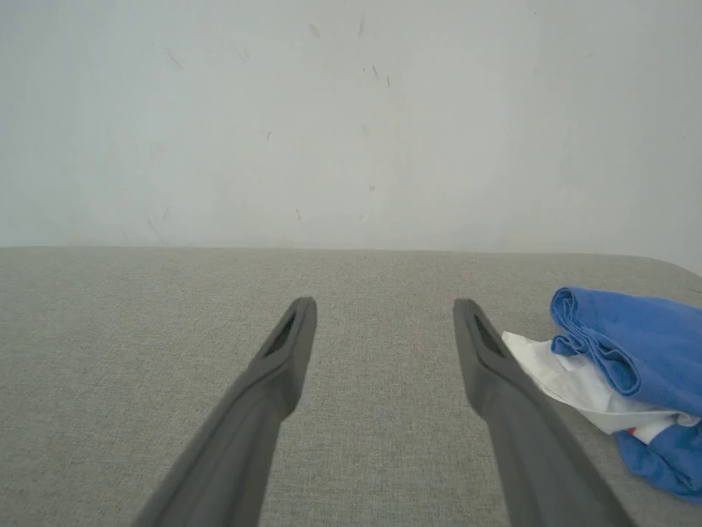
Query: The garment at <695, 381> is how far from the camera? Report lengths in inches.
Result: It's about 7.3 in away.
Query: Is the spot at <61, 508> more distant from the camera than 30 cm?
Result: no
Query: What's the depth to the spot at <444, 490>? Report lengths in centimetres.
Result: It's about 19.6 cm away.
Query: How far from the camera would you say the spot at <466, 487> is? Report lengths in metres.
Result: 0.197 m, roughly.
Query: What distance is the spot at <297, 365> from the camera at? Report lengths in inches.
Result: About 3.4 in.
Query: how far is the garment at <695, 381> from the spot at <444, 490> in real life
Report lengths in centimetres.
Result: They're about 15.8 cm apart.
